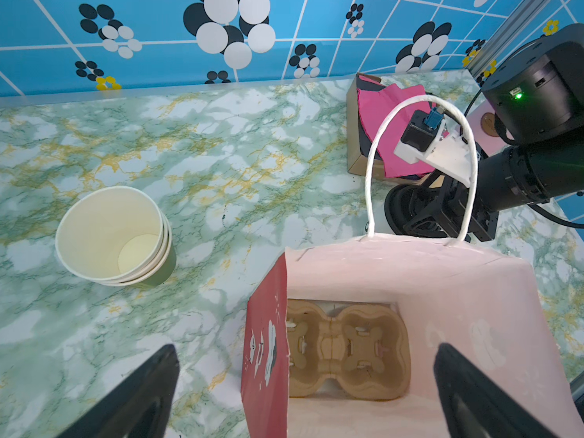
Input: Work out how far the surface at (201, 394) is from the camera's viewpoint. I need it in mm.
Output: 352 mm
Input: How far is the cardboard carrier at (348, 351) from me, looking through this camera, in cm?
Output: 36.5 cm
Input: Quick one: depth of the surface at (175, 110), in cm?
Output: 48.5 cm
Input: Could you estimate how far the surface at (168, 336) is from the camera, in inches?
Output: 14.4 in
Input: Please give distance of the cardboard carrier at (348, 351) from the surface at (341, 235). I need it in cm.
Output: 17.7 cm
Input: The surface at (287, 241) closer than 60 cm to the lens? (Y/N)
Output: Y
